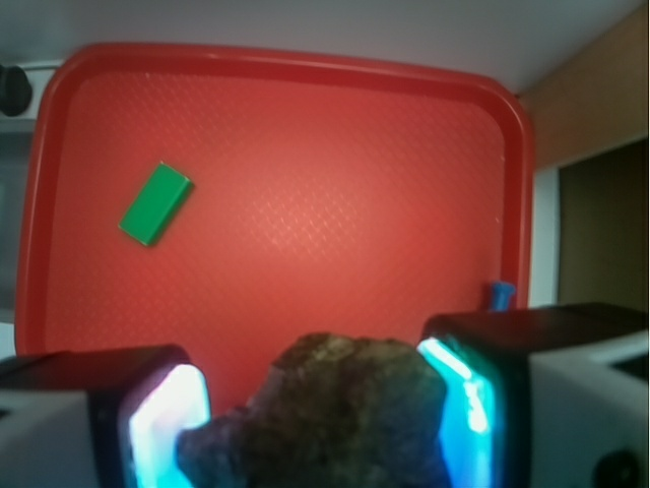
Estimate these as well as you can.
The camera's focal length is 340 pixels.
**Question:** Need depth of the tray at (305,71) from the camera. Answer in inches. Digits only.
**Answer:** 10.7

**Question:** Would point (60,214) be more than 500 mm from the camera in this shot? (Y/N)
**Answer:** N

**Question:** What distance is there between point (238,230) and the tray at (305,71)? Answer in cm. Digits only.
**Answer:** 14.2

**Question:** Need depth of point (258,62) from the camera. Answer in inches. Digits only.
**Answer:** 10.5

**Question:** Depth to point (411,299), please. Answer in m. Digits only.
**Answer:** 0.277

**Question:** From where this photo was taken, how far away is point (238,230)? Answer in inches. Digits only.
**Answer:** 10.7

